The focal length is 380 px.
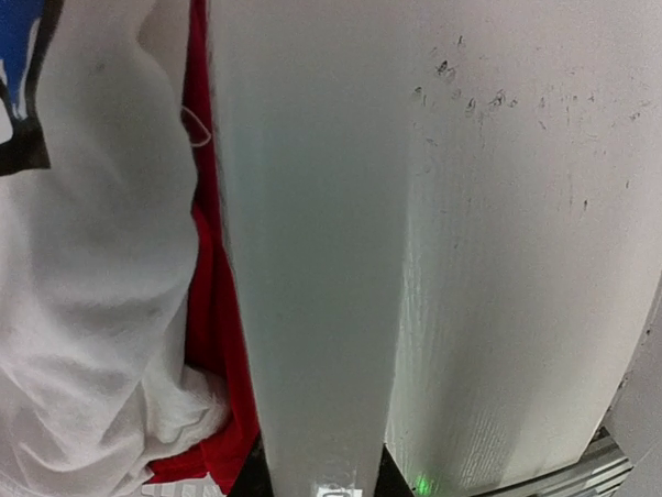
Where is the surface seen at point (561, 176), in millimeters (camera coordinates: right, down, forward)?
(101, -32, 143)

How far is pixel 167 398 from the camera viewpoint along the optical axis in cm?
10.1

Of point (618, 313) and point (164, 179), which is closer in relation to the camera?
point (164, 179)

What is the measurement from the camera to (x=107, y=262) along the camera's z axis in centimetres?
8.2

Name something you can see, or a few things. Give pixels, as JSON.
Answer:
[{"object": "red cloth", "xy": [210, 319]}]

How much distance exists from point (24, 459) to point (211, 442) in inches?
2.95

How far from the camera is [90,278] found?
80 millimetres

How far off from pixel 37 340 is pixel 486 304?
175 millimetres

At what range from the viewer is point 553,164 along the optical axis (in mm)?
140

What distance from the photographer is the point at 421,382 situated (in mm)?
182

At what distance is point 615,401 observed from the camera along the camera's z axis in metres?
0.224

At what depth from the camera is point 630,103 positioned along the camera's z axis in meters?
0.130

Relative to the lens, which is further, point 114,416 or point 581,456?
point 581,456

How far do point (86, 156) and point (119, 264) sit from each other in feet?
0.092

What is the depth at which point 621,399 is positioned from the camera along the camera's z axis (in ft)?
0.733

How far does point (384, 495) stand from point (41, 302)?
93 millimetres

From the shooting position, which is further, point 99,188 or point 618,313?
point 618,313

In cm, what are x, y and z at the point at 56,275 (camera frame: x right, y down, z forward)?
(-6.9, 0.7, 7.8)
